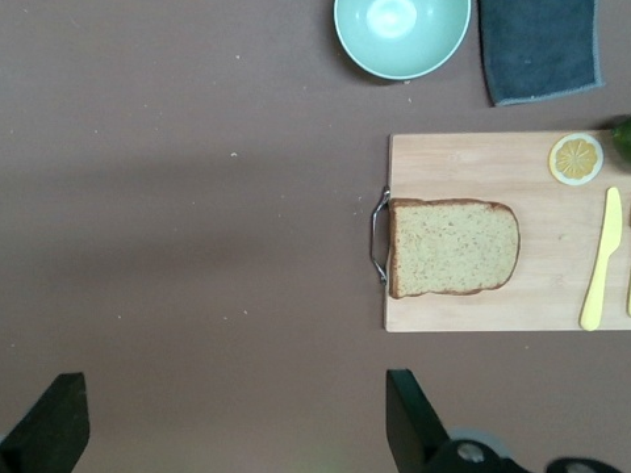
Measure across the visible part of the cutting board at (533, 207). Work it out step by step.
True span ~ 23.5 cm
Edges: (533, 133), (535, 330)
Span in pixels = sqrt((535 - 533)**2 + (330 - 133)**2) = 197 px
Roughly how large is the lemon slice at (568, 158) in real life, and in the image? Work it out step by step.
True span ~ 6.0 cm
Edges: (548, 158), (602, 158)
Span in pixels = 602 - 548 = 54 px
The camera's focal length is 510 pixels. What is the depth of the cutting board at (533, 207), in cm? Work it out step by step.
Depth = focal length * true span / span in pixels = 510 * 23.5 / 197 = 60.8 cm
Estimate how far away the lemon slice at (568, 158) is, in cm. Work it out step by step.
Depth = focal length * true span / span in pixels = 510 * 6.0 / 54 = 56.7 cm
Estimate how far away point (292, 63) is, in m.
0.556
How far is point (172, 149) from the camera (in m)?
0.578
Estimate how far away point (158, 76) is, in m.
0.562
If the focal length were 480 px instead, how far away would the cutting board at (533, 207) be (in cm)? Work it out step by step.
Depth = focal length * true span / span in pixels = 480 * 23.5 / 197 = 57.3 cm
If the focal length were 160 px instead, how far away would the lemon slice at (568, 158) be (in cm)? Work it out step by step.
Depth = focal length * true span / span in pixels = 160 * 6.0 / 54 = 17.8 cm
